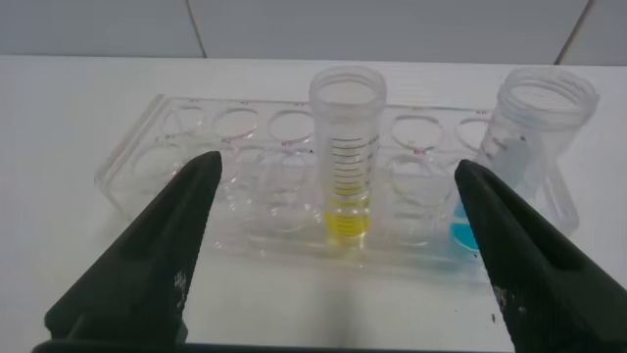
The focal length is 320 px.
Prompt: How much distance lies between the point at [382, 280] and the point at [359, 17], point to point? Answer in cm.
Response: 26.8cm.

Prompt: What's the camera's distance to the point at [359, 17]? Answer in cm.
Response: 33.1cm.

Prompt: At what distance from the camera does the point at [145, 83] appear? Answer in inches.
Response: 14.5in.

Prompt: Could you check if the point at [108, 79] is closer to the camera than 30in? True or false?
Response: True.

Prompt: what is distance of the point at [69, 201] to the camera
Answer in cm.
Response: 25.9cm.

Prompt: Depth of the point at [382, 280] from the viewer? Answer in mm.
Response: 200mm.

